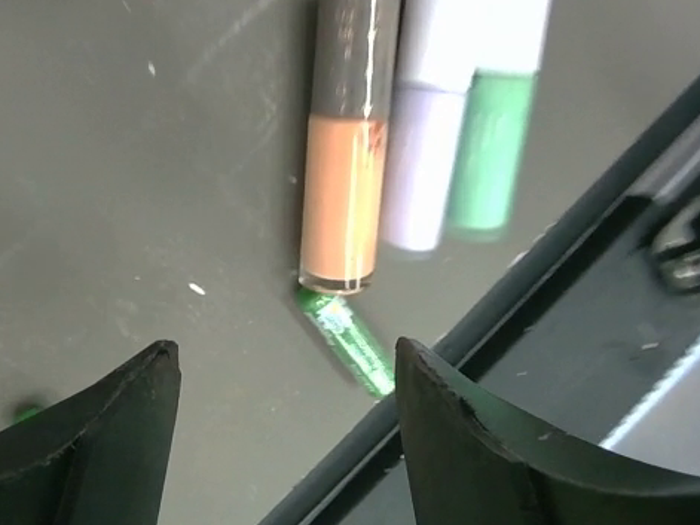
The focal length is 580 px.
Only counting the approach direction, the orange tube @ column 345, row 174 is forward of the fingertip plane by 10cm.
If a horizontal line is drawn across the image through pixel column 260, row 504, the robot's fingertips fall above it.
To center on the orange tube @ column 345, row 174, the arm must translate right.
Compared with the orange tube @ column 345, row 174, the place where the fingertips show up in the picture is lower.
